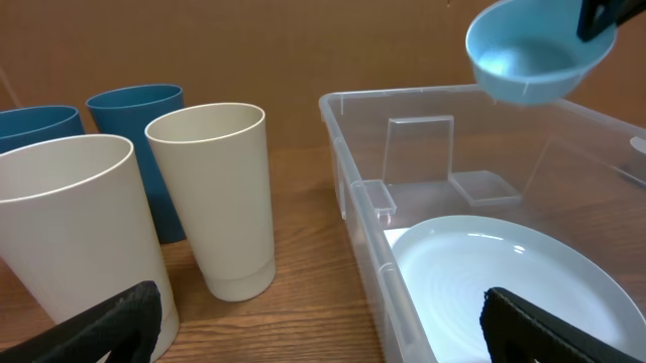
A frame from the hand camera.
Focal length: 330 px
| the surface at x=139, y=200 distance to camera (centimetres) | 21 |
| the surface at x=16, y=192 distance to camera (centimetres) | 21 |
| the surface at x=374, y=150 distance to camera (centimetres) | 46 |
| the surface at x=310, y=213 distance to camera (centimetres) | 43 |
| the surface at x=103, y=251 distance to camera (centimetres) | 19 |
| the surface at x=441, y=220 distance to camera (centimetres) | 34 |
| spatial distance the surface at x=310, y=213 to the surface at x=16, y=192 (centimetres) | 29 |
